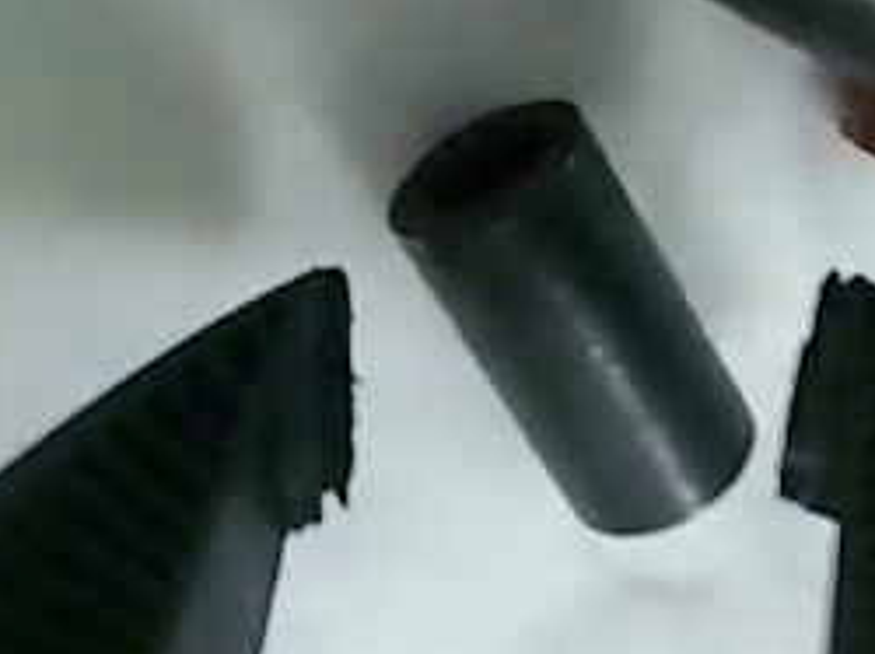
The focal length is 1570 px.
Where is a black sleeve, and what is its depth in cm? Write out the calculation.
Location: (589, 320)
Opposite edges: (460, 131), (699, 510)
Apparent span = √((699 − 460)² + (510 − 131)²) = 448 px
Actual span ≈ 4.2 cm
Distance = focal length × actual span / apparent span = 1570 × 4.2 / 448 = 14.7 cm
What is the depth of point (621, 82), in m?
0.150
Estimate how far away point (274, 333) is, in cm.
12.2
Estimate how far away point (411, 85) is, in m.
0.143
